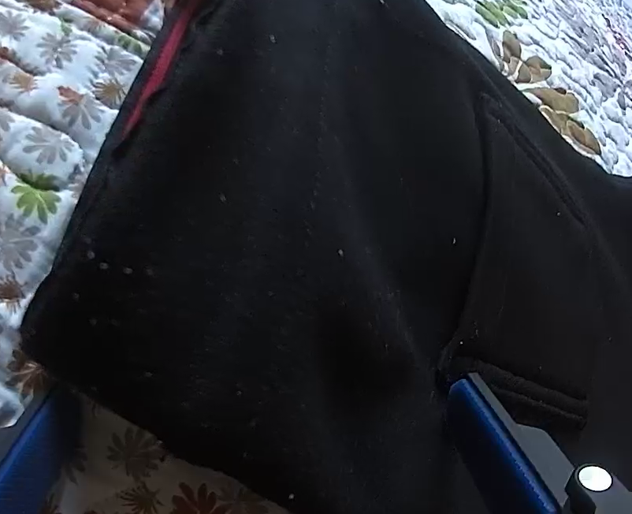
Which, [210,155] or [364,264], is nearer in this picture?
[210,155]

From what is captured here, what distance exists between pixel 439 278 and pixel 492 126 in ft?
0.20

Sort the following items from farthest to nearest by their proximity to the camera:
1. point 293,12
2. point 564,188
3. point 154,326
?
point 564,188 > point 293,12 > point 154,326

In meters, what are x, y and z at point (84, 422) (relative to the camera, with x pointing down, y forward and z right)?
(0.039, 0.099, -0.053)

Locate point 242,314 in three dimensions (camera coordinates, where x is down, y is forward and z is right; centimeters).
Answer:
(1.0, 8.5, -1.3)

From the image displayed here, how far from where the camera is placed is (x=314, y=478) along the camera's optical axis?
9.0 centimetres

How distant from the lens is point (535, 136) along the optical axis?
184 mm

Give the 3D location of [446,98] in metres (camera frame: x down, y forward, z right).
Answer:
(-0.048, 0.139, 0.041)

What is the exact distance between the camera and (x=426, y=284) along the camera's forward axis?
0.411ft

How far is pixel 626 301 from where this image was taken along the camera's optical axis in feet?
0.69

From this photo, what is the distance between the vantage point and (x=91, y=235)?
0.07m

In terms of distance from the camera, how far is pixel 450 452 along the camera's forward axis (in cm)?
11.7

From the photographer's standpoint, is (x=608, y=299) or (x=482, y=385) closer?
(x=482, y=385)

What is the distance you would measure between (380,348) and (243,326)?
0.04 m

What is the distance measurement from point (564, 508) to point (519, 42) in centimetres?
30.0

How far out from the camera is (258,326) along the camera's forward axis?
0.285 feet

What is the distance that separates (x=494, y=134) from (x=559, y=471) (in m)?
0.11

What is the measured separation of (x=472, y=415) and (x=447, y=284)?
40mm

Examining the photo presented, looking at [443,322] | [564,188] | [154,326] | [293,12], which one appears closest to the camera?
[154,326]

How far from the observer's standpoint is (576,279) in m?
0.17

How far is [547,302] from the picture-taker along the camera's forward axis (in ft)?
0.51

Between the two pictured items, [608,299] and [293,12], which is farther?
[608,299]

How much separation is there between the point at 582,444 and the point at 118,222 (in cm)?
18.4
